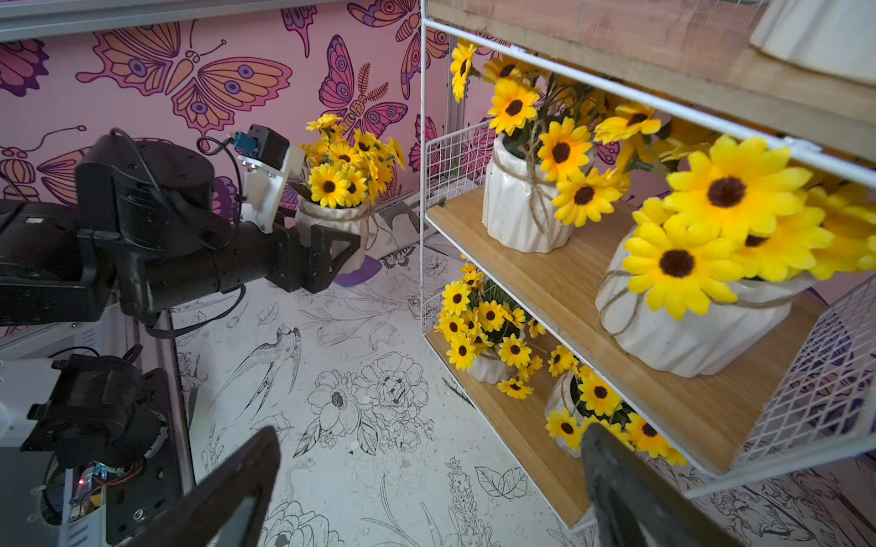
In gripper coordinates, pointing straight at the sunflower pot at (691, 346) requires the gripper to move down.
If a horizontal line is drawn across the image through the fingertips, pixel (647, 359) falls above it.
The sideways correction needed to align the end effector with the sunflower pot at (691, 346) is 15.5 centimeters right.
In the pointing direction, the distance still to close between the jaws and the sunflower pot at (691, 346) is 8.4 centimeters.
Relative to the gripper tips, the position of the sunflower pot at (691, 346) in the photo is higher.
